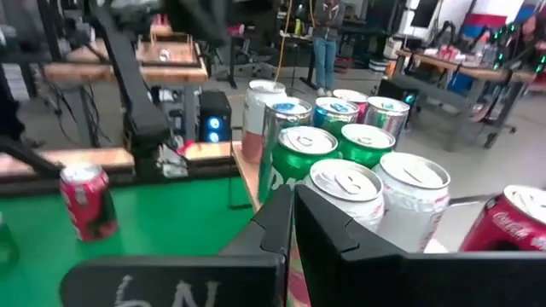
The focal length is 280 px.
**Roughly how long would you say the red cola can near (84, 177) is? In centimeters, please. Roughly is fine.**
around 13 centimetres

**Which object, the red cola can near (84, 177) or the green can near (367, 141), has more distance to the camera?**
The red cola can is the more distant one.

